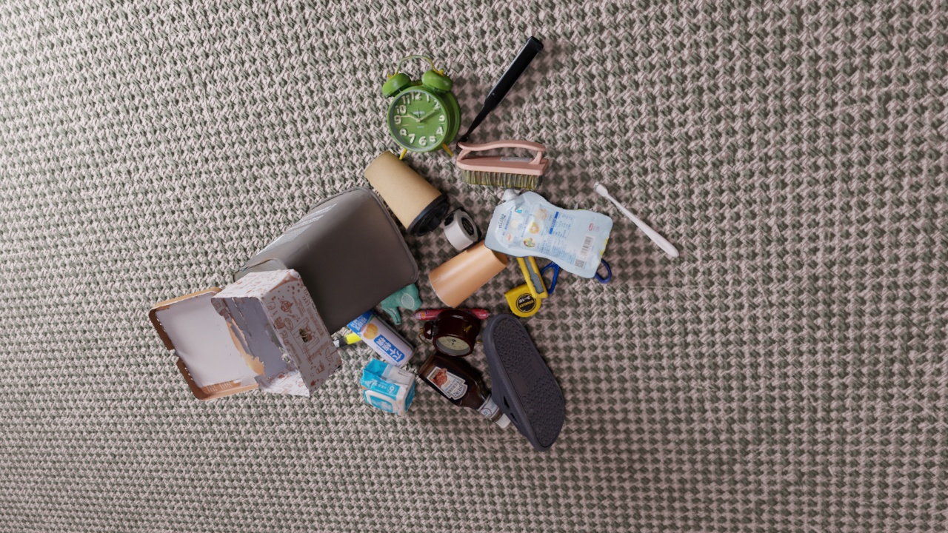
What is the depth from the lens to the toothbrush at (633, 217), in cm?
108.7
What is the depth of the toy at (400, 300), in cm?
124.8
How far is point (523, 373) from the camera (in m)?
1.179
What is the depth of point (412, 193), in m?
1.085
